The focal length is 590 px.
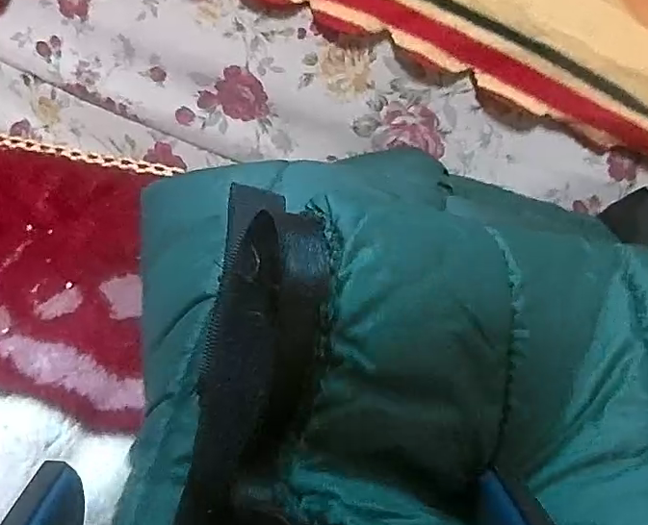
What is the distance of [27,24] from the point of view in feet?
0.812

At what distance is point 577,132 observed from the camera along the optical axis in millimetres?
238

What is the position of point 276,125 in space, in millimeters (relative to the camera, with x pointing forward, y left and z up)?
(252, 20, 59)

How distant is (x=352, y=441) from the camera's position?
9.8 cm

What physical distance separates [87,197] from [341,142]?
0.112 metres

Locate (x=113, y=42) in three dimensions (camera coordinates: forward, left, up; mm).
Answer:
(248, 94, 103)

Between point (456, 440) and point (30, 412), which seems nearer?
point (456, 440)

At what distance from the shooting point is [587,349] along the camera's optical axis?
127 millimetres

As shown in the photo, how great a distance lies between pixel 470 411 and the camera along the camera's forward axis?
0.108 m

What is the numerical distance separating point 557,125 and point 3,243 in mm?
237

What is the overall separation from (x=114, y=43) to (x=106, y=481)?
19.4 centimetres

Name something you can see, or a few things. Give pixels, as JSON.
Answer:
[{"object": "black zipper band", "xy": [254, 390]}]

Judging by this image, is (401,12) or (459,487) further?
(401,12)

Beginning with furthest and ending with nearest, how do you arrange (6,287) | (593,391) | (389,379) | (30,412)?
1. (6,287)
2. (30,412)
3. (593,391)
4. (389,379)

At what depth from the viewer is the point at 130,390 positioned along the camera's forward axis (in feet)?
0.564

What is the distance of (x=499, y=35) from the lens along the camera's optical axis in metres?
0.227

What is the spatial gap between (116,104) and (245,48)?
0.065 m

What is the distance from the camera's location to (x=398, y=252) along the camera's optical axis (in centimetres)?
10.8
